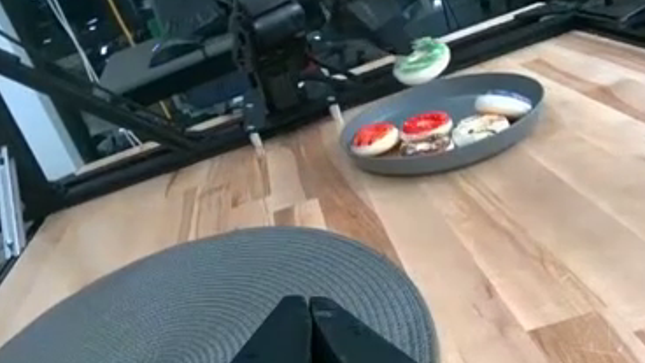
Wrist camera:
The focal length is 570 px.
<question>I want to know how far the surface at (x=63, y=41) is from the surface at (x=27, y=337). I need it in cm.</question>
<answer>364.3 cm</answer>
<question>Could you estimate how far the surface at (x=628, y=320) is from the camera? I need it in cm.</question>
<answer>30.0 cm</answer>
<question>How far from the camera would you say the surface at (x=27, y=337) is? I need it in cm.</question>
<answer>45.0 cm</answer>
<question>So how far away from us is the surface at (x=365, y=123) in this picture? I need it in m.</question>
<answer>0.645 m</answer>
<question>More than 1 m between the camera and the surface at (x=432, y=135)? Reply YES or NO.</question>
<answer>NO</answer>
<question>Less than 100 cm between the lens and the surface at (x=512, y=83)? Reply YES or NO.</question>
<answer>YES</answer>
